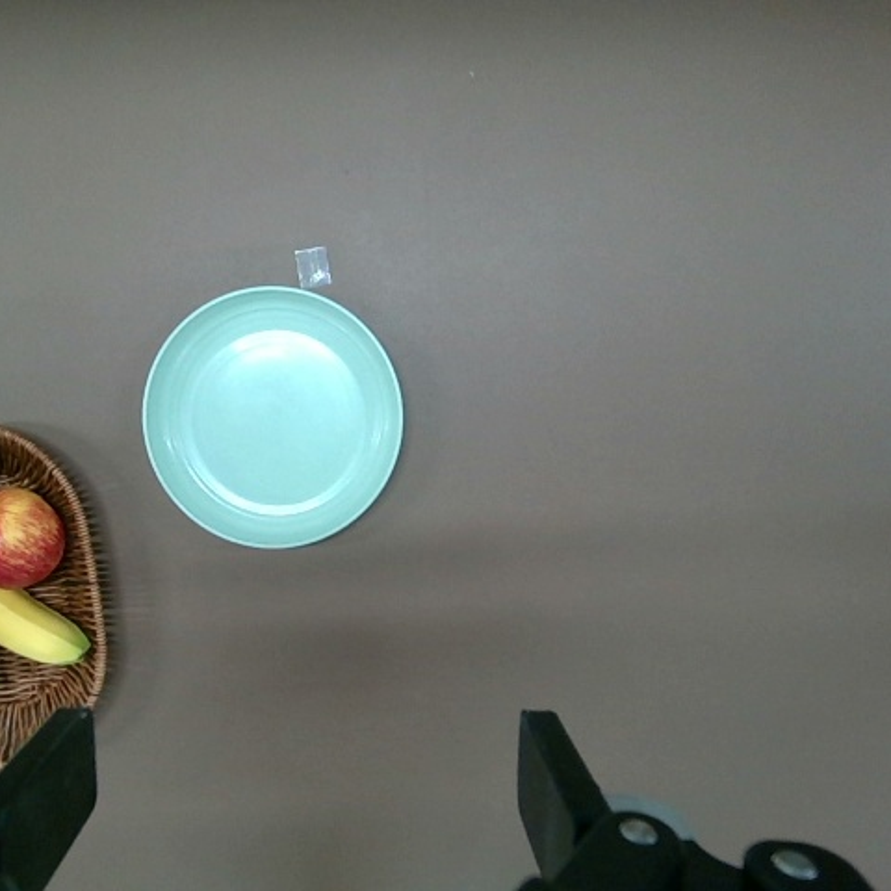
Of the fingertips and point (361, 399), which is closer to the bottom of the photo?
The fingertips
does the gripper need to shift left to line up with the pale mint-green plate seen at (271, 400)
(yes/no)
Yes
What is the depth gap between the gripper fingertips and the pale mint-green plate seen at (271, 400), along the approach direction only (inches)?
15.8 in
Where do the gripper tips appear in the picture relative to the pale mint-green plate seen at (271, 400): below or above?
Below
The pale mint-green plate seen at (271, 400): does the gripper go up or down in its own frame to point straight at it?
Up
